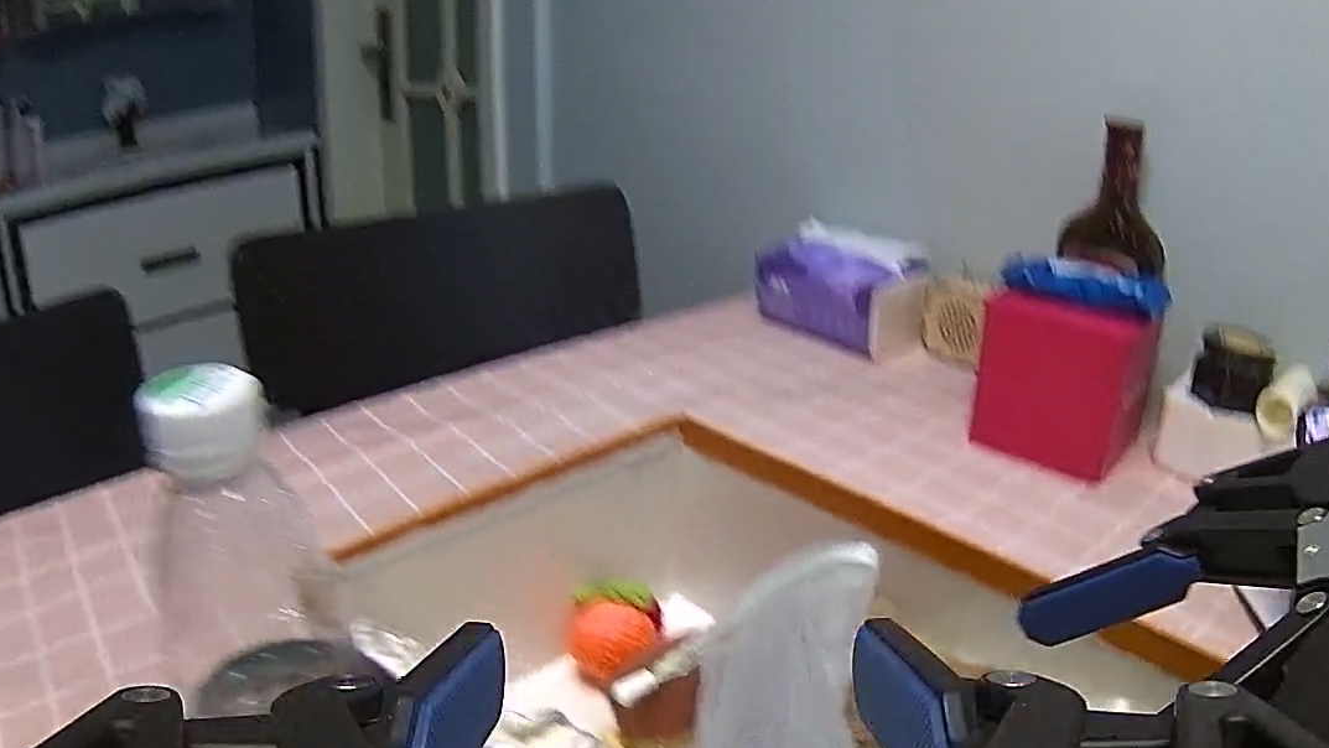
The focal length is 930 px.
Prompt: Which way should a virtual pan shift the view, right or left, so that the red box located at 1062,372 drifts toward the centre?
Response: right

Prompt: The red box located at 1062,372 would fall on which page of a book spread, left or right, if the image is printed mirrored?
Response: left

